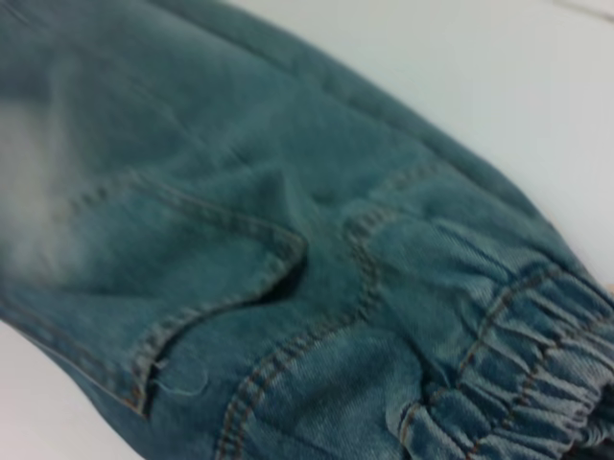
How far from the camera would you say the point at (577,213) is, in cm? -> ~27.3 cm
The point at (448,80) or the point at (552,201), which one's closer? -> The point at (552,201)
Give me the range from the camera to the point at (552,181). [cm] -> ~28.4 cm
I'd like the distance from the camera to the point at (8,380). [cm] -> ~28.9 cm
